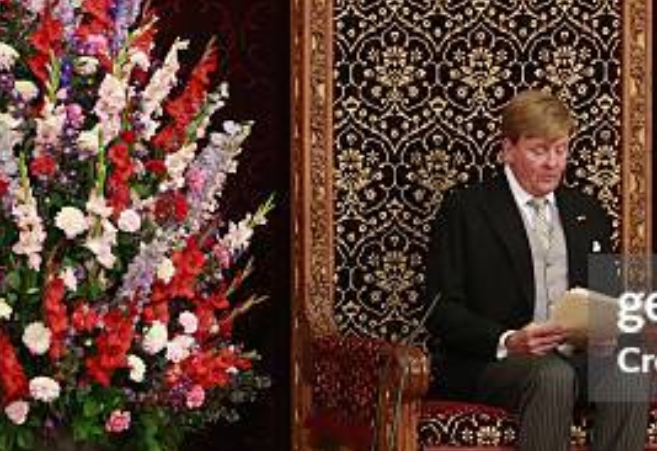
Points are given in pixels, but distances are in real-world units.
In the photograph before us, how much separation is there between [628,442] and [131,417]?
109cm

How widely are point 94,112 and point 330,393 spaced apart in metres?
0.95

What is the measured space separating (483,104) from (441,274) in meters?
0.68

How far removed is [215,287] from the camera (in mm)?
12430

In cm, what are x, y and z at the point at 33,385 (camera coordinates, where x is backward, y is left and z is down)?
(-1104, 62, 34)

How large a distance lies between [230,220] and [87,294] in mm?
1478

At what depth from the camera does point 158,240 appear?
442 inches

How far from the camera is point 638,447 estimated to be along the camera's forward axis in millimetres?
11361

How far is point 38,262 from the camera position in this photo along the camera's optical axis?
11.1 metres

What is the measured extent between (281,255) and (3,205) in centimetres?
161

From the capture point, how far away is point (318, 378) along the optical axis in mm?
11969

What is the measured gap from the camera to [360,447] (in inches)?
451

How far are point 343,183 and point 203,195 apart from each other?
2.20 ft

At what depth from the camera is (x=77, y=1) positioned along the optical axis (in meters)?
11.4

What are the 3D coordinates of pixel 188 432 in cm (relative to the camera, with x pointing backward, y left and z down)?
(-1236, 33, 49)

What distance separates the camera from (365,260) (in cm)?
1212

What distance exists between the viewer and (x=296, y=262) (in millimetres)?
12146

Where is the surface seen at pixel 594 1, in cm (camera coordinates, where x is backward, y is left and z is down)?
(-1228, -63, -53)
